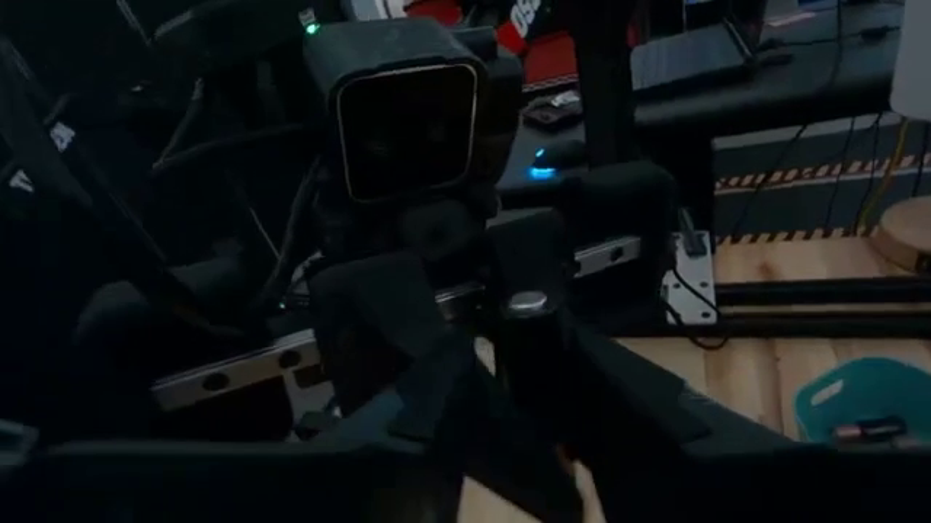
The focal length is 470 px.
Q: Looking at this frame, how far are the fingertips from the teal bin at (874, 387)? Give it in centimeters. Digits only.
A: 42.4
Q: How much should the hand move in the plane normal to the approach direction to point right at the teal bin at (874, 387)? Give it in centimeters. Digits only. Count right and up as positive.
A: (31.6, -17.0)
